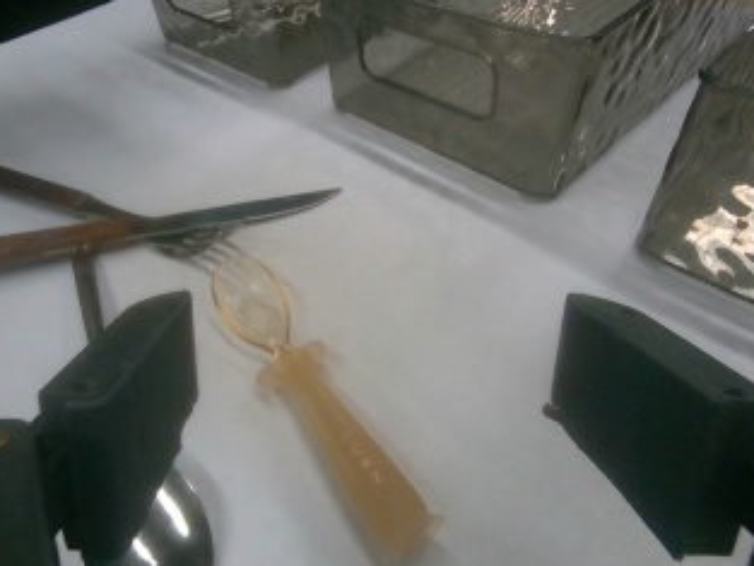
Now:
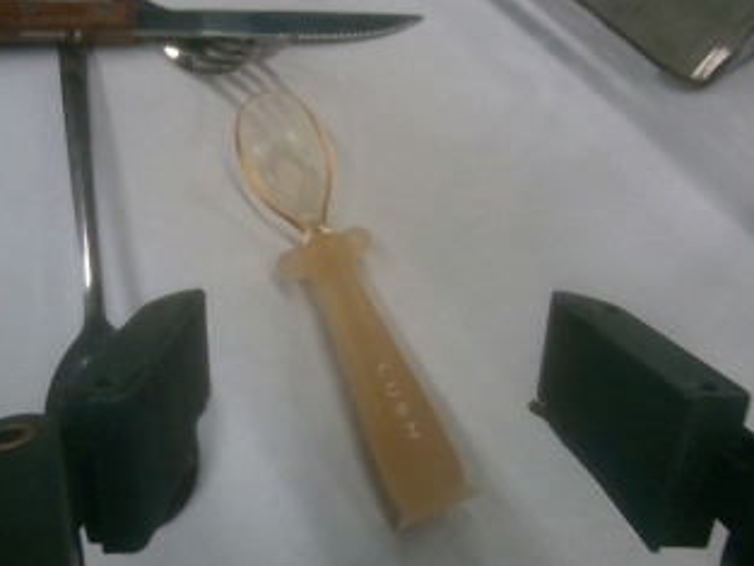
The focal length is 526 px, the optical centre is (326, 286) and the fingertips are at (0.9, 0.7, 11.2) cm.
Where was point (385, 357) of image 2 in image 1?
[348, 428]
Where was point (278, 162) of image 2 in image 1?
[247, 307]
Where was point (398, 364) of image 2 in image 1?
[358, 432]
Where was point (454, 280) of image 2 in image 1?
[397, 367]
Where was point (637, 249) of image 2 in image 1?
[533, 317]
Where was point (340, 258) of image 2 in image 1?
[304, 366]
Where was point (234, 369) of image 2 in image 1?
[235, 470]
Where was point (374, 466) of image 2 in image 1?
[354, 518]
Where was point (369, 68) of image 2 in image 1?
[307, 231]
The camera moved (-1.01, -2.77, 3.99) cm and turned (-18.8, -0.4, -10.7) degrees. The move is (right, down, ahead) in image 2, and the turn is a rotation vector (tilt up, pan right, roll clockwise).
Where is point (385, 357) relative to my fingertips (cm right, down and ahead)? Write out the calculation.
Same point in image 1: (348, 428)
Lens distortion: small
Without the rotation = (348, 428) rotated by (18.8, 0.4, 10.7) degrees = (341, 255)
Shift in y = 255 − 357 = -102 px
Pixels from centre = 255 − 286 = -31 px
Depth = (focal length × move down − pixels from centre × move ahead) ÷ shift = (526 × (-2.77) − (-31) × 3.99) ÷ (-102) = (-1457.02 − (-123.69)) ÷ (-102) = -1333.33 ÷ (-102) = 13.1 cm
Right of the camera = (x − centre x) × depth ÷ focal length = (385 − 326) × 13.1 ÷ 526 = 1.5 cm
Down from the camera = (y − centre y) × depth ÷ focal length = (357 − 286) × 13.1 ÷ 526 = 1.8 cm
From the fingertips = (right, down, depth) − fingertips = (1.5, 1.8, 13.1) − (0.9, 0.7, 11.2) = (0.6, 1.1, 1.9) cm
Between the fingers? maybe
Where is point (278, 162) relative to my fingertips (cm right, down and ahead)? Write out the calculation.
Same point in image 1: (247, 307)
Lens distortion: small
Without the rotation = (247, 307) rotated by (18.8, 0.4, 10.7) degrees = (261, 115)
Shift in y = 115 − 162 = -47 px
Pixels from centre = 115 − 286 = -171 px
Depth = (focal length × move down − pixels from centre × move ahead) ÷ shift = (526 × (-2.77) − (-171) × 3.99) ÷ (-47) = (-1457.02 − (-682.29)) ÷ (-47) = -774.73 ÷ (-47) = 16.5 cm
Right of the camera = (x − centre x) × depth ÷ focal length = (278 − 326) × 16.5 ÷ 526 = -1.5 cm
Down from the camera = (y − centre y) × depth ÷ focal length = (162 − 286) × 16.5 ÷ 526 = -3.9 cm
From the fingertips = (right, down, depth) − fingertips = (-1.5, -3.9, 16.5) − (0.9, 0.7, 11.2) = (-2.4, -4.6, 5.3) cm
Between the fingers? no
